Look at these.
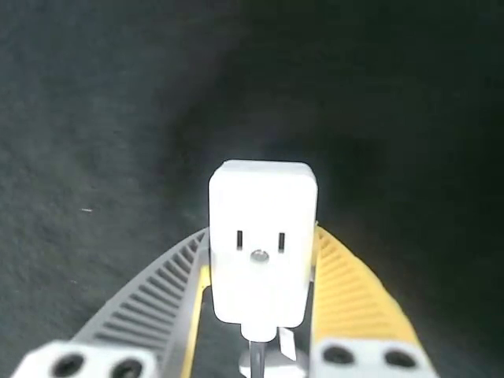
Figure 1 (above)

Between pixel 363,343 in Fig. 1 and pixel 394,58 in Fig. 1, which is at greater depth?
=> pixel 394,58 in Fig. 1
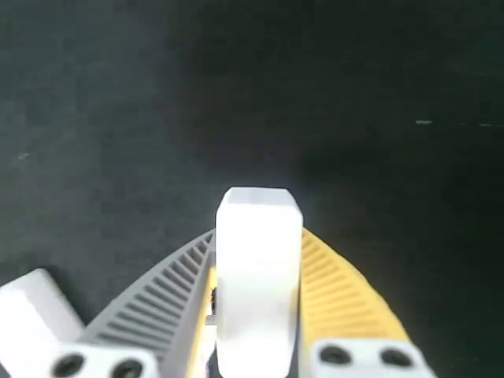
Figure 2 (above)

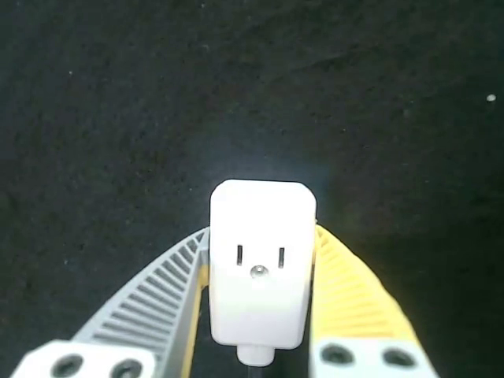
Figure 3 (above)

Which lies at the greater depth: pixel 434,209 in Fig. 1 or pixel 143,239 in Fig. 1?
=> pixel 143,239 in Fig. 1
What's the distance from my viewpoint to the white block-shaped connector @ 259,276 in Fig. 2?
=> about 10.3 cm
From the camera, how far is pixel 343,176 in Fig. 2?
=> about 14.1 cm
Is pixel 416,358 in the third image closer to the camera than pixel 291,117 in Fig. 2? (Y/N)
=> Y
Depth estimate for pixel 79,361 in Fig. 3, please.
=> about 7.3 cm
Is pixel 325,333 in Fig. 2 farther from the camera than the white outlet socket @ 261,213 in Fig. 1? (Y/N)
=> N
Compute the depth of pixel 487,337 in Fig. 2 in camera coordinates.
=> about 15.4 cm
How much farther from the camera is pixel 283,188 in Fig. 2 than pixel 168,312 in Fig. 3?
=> 5.6 cm
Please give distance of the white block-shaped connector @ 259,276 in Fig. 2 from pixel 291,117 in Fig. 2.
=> about 6.4 cm
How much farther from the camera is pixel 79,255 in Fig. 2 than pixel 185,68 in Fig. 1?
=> 3.7 cm
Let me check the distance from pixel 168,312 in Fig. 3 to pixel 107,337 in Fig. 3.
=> about 1.5 cm
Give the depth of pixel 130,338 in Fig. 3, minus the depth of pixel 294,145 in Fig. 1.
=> -4.4 cm
